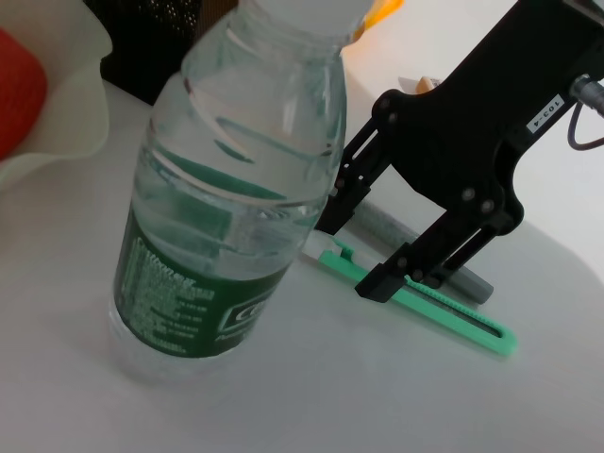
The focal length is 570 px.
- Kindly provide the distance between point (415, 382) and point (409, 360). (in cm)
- The distance is about 1.2 centimetres.
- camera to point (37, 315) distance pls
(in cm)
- It's 23.5 centimetres away.
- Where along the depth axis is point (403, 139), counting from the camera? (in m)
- It's 0.240 metres away.
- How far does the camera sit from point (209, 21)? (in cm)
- I'd estimate 30.4 centimetres.
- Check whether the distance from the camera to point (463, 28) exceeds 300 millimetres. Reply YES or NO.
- YES.
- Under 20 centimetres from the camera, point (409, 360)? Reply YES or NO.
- NO.
